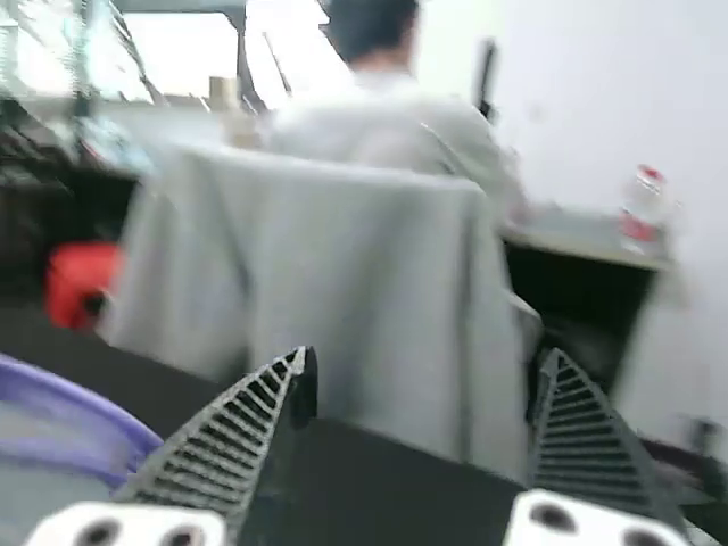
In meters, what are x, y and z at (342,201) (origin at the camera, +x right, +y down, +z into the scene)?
(-0.016, -0.069, 0.560)

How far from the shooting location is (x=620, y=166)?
168.3 centimetres

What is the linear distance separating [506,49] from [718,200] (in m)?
0.839

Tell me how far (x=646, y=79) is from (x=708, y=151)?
0.290 meters

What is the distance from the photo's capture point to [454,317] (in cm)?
55.6

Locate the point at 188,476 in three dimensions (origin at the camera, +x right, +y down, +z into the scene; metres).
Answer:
(-0.028, 0.035, 0.086)

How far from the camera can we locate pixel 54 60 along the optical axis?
259.4 centimetres

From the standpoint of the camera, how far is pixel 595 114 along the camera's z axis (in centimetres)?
170.5

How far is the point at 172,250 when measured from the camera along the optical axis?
0.662 m

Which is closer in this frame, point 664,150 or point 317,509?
point 317,509

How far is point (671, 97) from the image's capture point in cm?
158.2

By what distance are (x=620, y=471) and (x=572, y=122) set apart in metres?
1.866

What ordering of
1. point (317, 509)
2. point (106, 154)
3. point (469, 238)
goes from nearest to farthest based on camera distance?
point (317, 509) → point (469, 238) → point (106, 154)

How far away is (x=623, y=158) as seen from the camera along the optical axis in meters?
1.676

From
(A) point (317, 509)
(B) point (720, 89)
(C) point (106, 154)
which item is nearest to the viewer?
(A) point (317, 509)

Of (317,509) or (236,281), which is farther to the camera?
(236,281)

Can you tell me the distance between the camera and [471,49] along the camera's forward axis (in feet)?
6.199

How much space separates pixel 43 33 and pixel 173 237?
2567mm

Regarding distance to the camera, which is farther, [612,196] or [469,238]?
[612,196]

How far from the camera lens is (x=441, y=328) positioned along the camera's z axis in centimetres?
55.5

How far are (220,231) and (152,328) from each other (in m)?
0.154

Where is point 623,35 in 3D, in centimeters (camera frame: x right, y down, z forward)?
(83.8, -72.3, 163.0)

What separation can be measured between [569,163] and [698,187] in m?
0.386
